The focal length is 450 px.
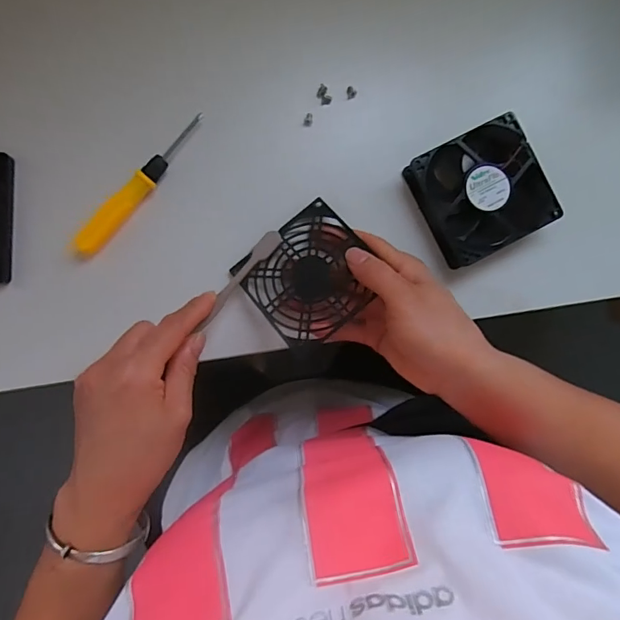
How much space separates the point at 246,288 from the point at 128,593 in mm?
204

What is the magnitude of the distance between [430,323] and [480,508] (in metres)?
0.109

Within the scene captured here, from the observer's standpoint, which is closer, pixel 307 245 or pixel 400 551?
pixel 400 551

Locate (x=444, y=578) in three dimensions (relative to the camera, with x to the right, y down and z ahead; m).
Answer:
(0.064, 0.127, 0.217)

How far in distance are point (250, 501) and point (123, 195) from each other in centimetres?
23.2

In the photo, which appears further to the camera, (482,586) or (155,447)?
(155,447)

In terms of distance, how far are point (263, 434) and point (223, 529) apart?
7.64 inches

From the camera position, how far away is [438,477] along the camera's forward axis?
0.839 ft

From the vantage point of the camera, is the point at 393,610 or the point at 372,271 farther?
the point at 372,271

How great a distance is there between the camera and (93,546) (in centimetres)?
28.1

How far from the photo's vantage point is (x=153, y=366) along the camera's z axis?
28.4 cm

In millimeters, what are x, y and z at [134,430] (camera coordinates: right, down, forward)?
(-107, 74, 278)

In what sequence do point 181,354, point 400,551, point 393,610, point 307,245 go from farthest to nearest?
point 307,245
point 181,354
point 400,551
point 393,610

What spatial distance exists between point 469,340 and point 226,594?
0.200 metres

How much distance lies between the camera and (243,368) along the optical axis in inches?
25.96

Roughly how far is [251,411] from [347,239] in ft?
0.808

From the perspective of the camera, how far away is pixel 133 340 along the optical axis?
300mm

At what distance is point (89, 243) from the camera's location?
33.6 cm

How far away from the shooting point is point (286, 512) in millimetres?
253

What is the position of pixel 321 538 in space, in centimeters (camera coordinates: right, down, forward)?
(0.6, 12.0, 24.0)

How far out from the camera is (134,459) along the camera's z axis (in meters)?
0.281

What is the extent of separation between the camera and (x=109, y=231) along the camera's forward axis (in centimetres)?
34.0

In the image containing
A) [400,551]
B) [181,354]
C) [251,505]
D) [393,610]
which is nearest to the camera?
[393,610]
